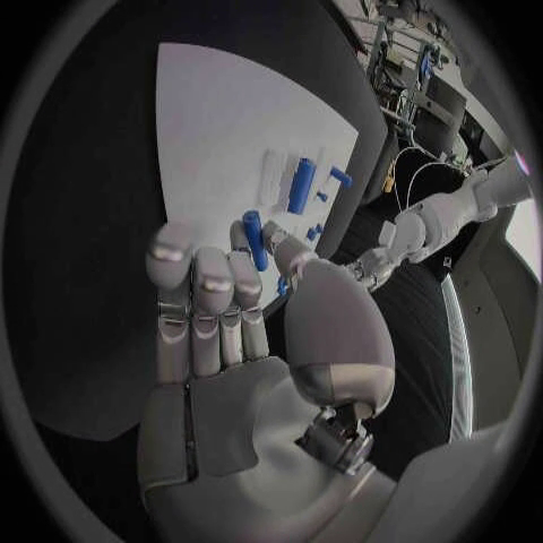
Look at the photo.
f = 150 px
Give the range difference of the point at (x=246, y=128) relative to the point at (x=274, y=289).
-27.0 centimeters
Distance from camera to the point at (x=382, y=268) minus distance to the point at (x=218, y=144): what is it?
18.4 centimeters
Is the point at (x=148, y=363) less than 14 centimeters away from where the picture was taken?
no
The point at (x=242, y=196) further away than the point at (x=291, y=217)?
no
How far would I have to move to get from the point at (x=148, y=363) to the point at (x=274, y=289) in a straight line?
30.5 centimeters
